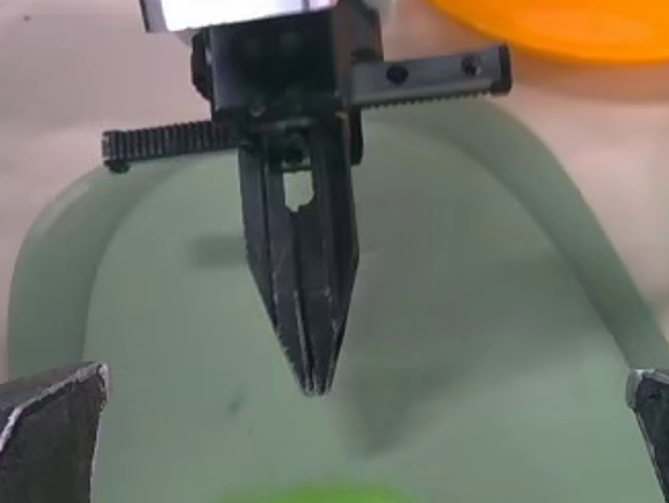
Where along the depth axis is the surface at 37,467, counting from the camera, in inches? 2.9
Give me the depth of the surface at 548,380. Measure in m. 0.253
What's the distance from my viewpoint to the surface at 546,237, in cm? 28.3
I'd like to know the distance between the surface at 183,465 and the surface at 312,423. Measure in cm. 4.1
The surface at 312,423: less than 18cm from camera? no
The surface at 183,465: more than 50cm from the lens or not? no
